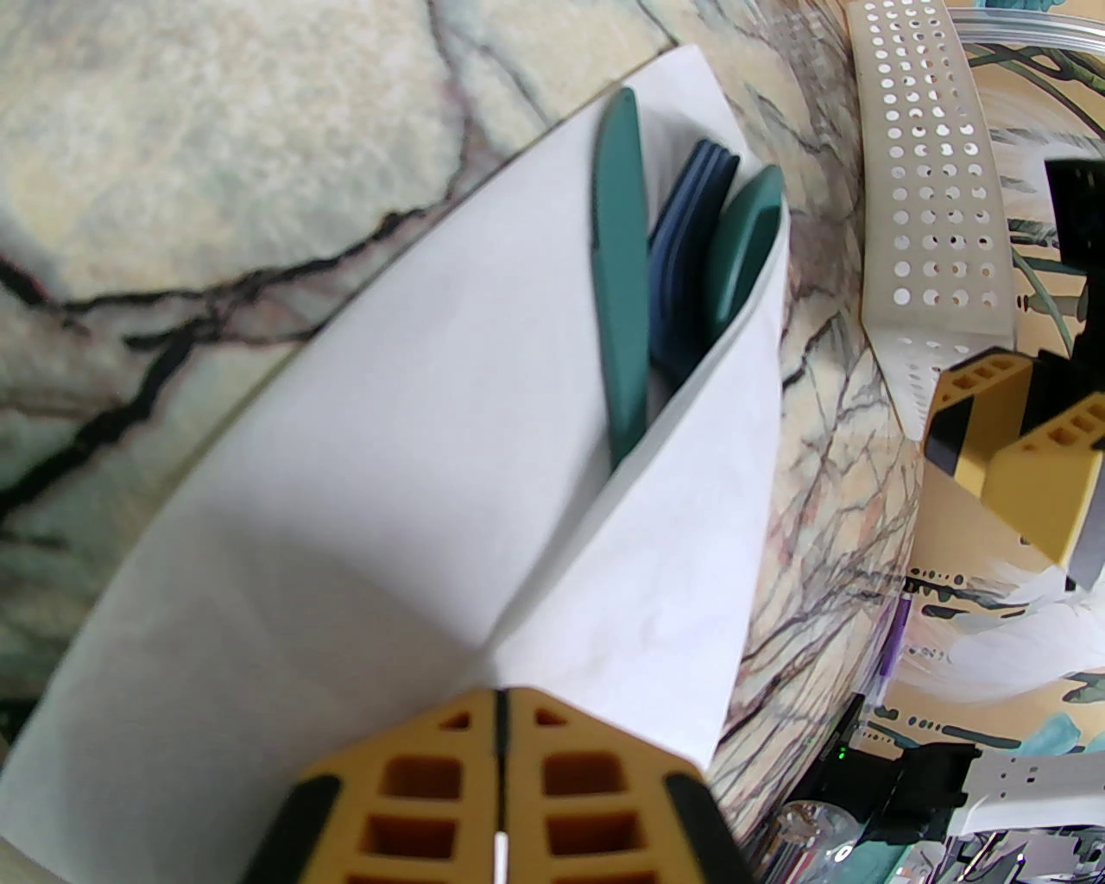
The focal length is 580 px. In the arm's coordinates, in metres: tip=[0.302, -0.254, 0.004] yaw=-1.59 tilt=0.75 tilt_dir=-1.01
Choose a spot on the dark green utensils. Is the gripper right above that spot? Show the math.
Dark green utensils: pixel (622, 284)
Spot straight below the gripper: (472, 690)
Gap right in the picture ≈ 0.029 m
Gap up in the picture ≈ 0.071 m
Picture right, in the arm's axes = (cos(yaw), sin(yaw)) = (cos(-1.59), sin(-1.59)) = (-0.019, -1.000)
Picture up, in the arm's axes = (-sin(yaw), cos(yaw)) = (1.000, -0.019)
Move = gap right * picture right + gap up * picture up = 0.029 * (-0.019, -1.000) + 0.071 * (1.000, -0.019) = (0.070, -0.030) m
New position = tip + move = (0.302, -0.254) + (0.070, -0.030) = (0.372, -0.284) m
Distance to move = sqrt(0.070^2 + (-0.030)^2) = 0.076 m
Lined up (within 0.02 m)? 0.076 >= 0.02, so no
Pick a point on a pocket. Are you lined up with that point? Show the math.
Pocket: pixel (389, 517)
Spot straight below the gripper: (472, 690)
Gap right in the picture ≈ -0.016 m
Gap up in the picture ≈ 0.035 m
Picture right, in the arm's axes = (cos(yaw), sin(yaw)) = (cos(-1.59), sin(-1.59)) = (-0.019, -1.000)
Picture up, in the arm's axes = (-sin(yaw), cos(yaw)) = (1.000, -0.019)
Move = gap right * picture right + gap up * picture up = -0.016 * (-0.019, -1.000) + 0.035 * (1.000, -0.019) = (0.035, 0.015) m
New position = tip + move = (0.302, -0.254) + (0.035, 0.015) = (0.337, -0.239) m
Distance to move = sqrt(0.035^2 + 0.015^2) = 0.038 m
Lined up (within 0.02 m)? 0.038 >= 0.02, so no
